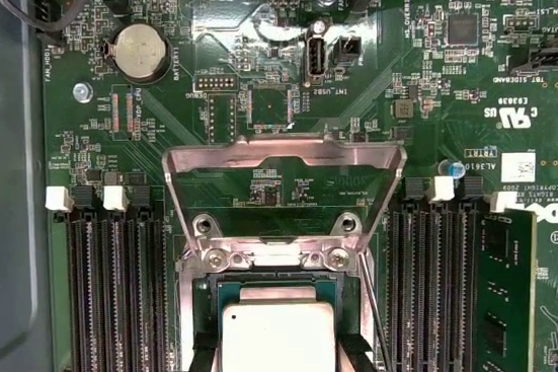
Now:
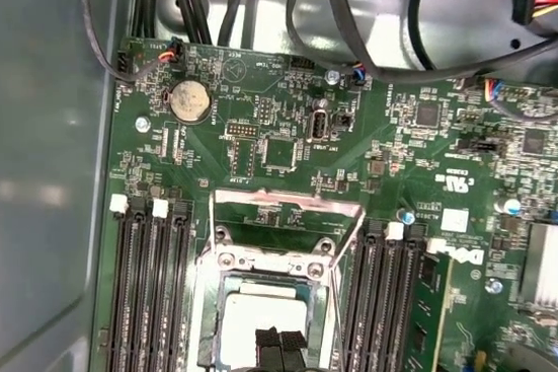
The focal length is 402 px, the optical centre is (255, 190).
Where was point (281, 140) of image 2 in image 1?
[269, 89]
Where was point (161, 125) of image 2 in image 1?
[108, 90]
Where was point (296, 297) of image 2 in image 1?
[317, 298]
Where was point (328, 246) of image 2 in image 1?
[351, 224]
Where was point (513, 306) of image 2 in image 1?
out of view
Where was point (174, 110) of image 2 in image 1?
[120, 67]
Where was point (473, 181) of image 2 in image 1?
[537, 111]
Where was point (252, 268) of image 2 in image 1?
[252, 265]
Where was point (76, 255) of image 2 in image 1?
[7, 277]
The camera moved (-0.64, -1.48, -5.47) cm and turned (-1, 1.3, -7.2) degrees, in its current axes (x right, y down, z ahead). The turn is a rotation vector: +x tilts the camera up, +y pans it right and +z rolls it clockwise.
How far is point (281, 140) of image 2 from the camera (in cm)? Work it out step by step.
Same point in image 1: (269, 89)
Lens distortion: small
Without the rotation = (269, 89) rotated by (1, -1.3, 7.2) degrees = (273, 84)
Disparity in y = 84 - 140 = -56 px
Pixels from centre = 84 - 190 = -106 px
Depth = (focal length * move down - pixels from centre * move ahead) / disparity = (402 * (-1.48) - (-106) * (-5.47)) / (-56) = (-594.96 - 579.82) / (-56) = -1174.78 / (-56) = 21.0 cm
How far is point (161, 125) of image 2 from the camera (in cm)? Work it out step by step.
Same point in image 1: (108, 90)
Lens distortion: small
Without the rotation = (108, 90) rotated by (1, -1.3, 7.2) degrees = (111, 63)
Disparity in y = 63 - 125 = -62 px
Pixels from centre = 63 - 190 = -127 px
Depth = (focal length * move down - pixels from centre * move ahead) / disparity = (402 * (-1.48) - (-127) * (-5.47)) / (-62) = (-594.96 - 694.69) / (-62) = -1289.65 / (-62) = 20.8 cm
